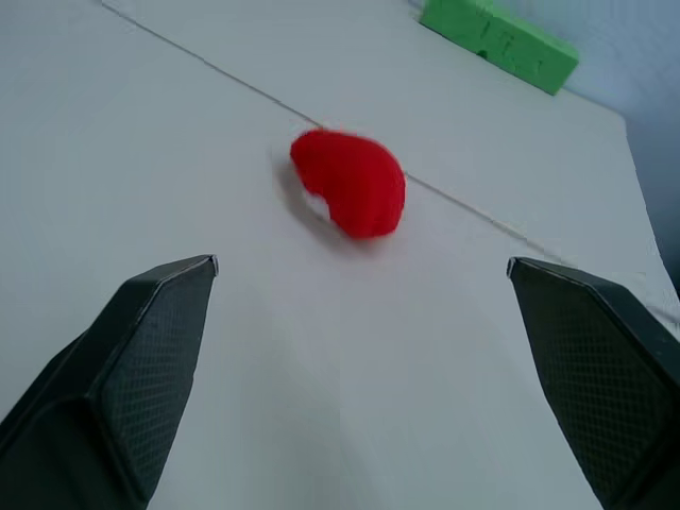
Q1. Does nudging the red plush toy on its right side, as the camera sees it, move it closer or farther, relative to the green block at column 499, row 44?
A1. farther

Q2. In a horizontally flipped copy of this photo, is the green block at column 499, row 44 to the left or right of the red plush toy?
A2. left

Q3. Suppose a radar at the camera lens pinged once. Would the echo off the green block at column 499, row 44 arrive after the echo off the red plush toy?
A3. yes

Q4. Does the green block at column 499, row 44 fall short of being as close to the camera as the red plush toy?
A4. yes

